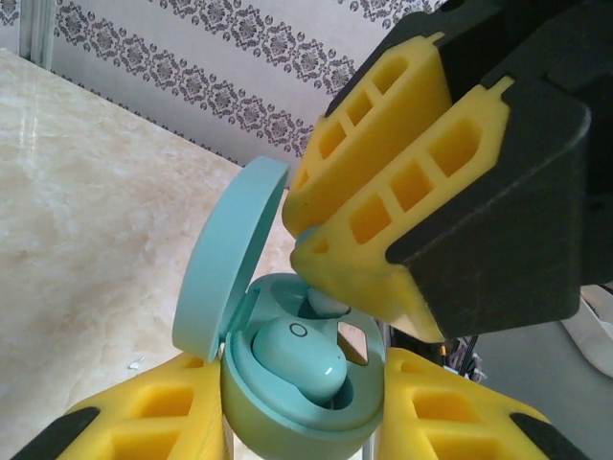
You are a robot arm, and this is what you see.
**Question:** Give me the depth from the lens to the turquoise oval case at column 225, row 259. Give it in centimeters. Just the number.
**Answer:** 6.9

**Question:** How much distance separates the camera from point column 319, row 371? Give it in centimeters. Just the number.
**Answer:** 7.6

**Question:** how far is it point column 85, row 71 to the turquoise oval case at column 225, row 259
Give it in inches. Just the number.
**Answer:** 32.6

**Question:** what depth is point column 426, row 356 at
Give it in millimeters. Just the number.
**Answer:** 470

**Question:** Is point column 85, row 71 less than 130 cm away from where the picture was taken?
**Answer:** yes

